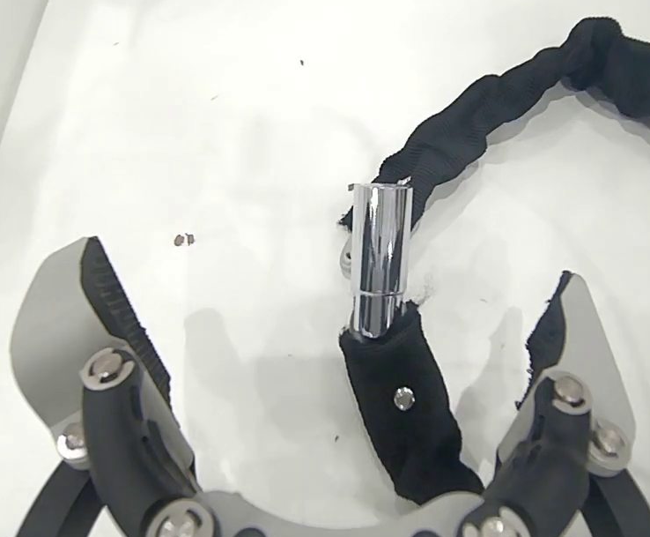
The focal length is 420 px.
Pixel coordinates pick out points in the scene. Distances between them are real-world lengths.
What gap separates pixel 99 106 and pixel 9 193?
0.063 m

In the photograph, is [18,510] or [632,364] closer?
[632,364]

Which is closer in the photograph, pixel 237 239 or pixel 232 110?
pixel 237 239

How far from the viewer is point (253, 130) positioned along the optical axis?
197 mm

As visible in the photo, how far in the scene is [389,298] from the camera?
12.3 cm

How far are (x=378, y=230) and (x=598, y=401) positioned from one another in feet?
0.218

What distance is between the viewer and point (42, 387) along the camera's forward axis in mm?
86

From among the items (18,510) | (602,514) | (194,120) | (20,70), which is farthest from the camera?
(20,70)

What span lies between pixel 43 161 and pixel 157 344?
0.394 ft

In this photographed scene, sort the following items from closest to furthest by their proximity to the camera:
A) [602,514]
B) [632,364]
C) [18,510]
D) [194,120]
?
[602,514], [632,364], [18,510], [194,120]

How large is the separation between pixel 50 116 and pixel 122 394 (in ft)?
0.676

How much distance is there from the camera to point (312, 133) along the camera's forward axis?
191mm

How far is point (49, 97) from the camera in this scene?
8.92 inches

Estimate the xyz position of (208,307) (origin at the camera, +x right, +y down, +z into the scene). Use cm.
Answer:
(-4.8, 1.6, 17.5)

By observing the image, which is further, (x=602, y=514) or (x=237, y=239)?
(x=237, y=239)

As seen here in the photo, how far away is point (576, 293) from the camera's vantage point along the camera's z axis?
4.23 inches

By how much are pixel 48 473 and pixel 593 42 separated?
0.277m

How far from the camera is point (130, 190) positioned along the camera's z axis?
0.199 metres

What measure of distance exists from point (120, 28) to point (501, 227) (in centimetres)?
23.3

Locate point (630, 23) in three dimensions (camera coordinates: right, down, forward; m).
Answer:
(0.143, -0.115, 0.181)

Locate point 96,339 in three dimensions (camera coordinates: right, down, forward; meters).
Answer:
(-0.048, 0.015, 0.090)

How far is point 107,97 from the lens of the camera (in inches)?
8.63

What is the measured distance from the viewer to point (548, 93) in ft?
0.582
